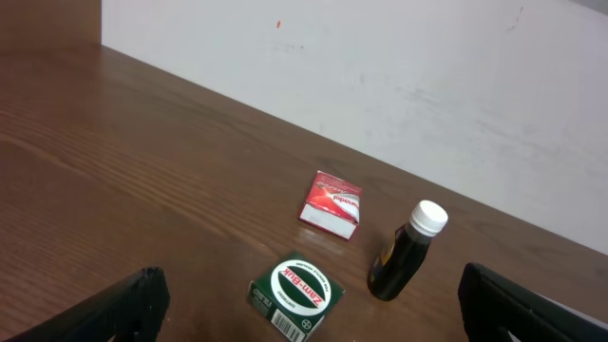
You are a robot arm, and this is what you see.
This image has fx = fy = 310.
If one sentence says the white cap at 429,215 is not left of centre and another says the white cap at 429,215 is not right of centre, which sentence is correct, the second or the first?

The first.

Which half of the photo could you skip when looking for the dark bottle at 397,262, left or right?

Left.

Which side of the dark bottle at 397,262 do I nudge, right or left, so it ends up farther from the middle of the image?

Left.

Which way, right or left, is the wrong direction to pan the camera to centre the white cap at 429,215?

Left.

